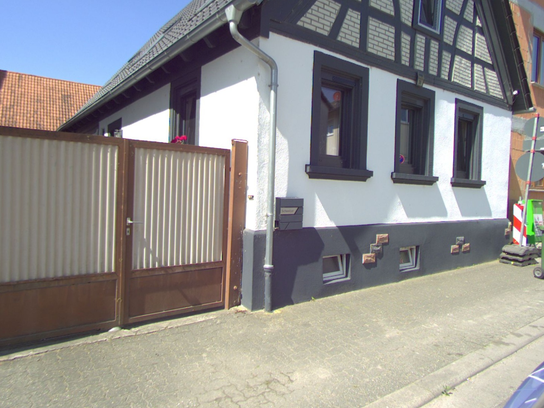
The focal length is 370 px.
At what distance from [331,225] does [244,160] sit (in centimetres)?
154

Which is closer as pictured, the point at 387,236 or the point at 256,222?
the point at 256,222

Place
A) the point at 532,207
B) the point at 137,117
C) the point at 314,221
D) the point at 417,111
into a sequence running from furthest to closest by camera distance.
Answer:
the point at 532,207
the point at 137,117
the point at 417,111
the point at 314,221

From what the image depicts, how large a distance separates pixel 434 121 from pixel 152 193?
16.6 feet

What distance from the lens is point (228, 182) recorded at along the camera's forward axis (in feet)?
14.1

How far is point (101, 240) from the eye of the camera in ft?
11.3

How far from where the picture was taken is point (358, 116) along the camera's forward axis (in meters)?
5.35

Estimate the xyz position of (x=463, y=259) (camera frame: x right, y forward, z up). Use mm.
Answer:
(3578, 7239, -994)

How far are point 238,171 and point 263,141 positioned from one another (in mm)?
463

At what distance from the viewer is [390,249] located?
19.1ft

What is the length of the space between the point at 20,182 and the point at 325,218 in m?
3.53

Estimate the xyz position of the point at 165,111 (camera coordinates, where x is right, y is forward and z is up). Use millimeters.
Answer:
(-1890, 6377, 1584)

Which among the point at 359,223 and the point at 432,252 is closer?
the point at 359,223

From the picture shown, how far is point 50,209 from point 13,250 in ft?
1.41

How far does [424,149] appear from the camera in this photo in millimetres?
6576

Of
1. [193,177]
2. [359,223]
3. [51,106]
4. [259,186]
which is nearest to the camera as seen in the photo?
[193,177]

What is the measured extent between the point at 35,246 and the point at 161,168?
1353mm

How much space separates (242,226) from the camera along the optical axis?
4356 mm

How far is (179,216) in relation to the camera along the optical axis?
3.95 m

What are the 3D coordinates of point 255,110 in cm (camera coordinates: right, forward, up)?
(-20, 434, 107)

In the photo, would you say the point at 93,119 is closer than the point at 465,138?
No

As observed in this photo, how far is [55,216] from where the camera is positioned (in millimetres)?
3205

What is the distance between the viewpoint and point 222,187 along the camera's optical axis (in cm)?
428
